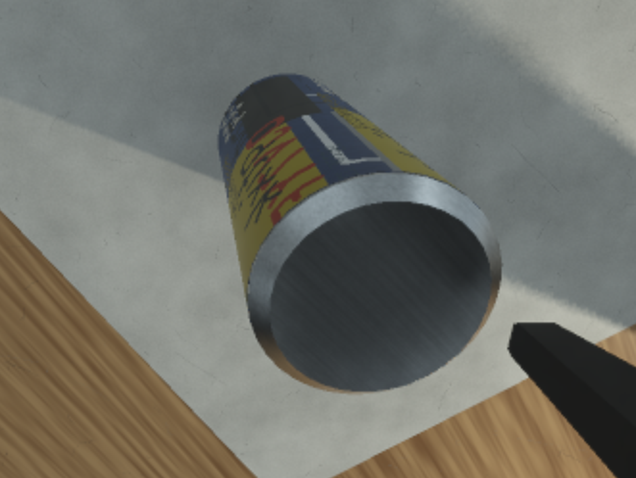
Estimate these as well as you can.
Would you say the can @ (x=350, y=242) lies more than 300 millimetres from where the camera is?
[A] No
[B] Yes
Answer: A
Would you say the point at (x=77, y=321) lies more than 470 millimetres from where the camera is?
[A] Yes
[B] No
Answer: B
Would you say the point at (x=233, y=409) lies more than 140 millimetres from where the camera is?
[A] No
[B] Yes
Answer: B
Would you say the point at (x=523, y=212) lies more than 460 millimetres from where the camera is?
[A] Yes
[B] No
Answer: B
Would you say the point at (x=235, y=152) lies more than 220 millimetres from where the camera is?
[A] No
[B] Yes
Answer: A
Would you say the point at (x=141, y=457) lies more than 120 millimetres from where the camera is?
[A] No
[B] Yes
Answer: B
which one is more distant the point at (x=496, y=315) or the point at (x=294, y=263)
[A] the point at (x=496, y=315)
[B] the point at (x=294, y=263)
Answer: A
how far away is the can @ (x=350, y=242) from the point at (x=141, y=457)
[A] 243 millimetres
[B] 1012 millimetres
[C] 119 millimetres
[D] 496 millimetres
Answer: A
